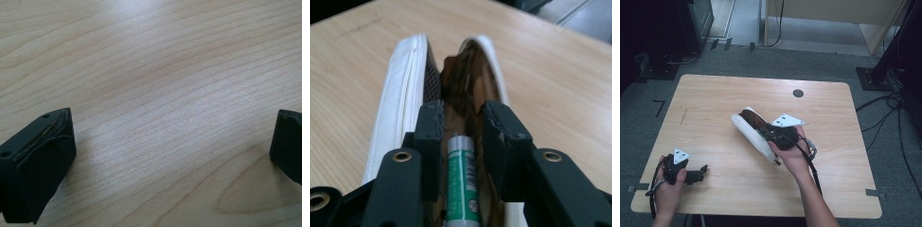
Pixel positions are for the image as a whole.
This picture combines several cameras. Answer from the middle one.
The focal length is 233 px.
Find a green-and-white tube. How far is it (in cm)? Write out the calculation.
Location: (462, 183)
Edges: (448, 184), (476, 184)
Apparent size = 476 - 448 = 28 px
Real size ≈ 2.2 cm
Distance = focal length · real size / apparent size = 233 · 2.2 / 28 = 18.3 cm
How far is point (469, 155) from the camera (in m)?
0.196
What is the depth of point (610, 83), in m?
0.302
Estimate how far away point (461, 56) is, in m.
0.227
